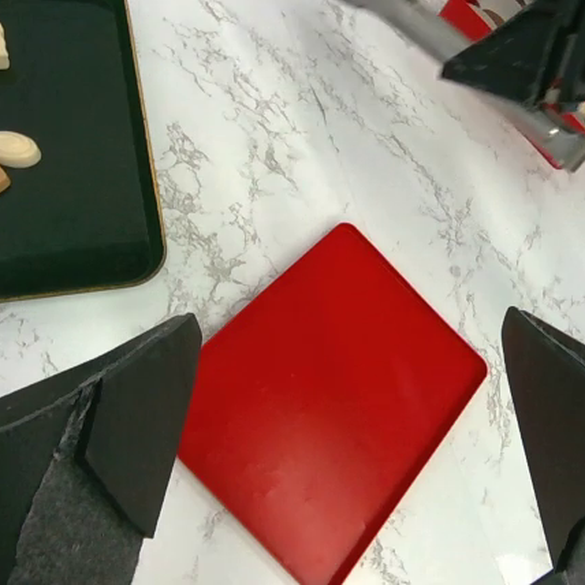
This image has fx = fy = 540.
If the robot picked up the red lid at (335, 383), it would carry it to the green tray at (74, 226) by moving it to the left in the frame.
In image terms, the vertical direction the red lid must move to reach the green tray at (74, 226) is up.
